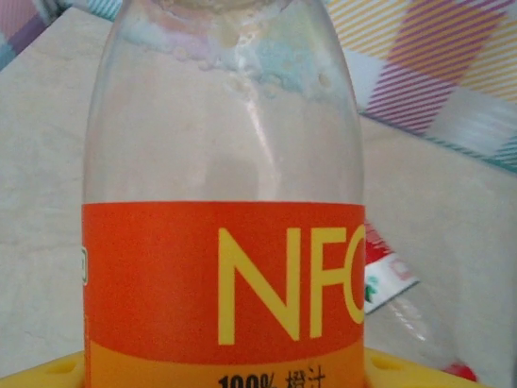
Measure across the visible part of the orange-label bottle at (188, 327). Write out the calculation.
True size ≈ 4.9 cm
Edge pixels: (86, 327), (361, 327)
Apparent size = 361 - 86 = 275 px
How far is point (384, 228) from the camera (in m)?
0.451
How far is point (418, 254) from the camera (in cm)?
43.5
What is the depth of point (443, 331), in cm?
35.5
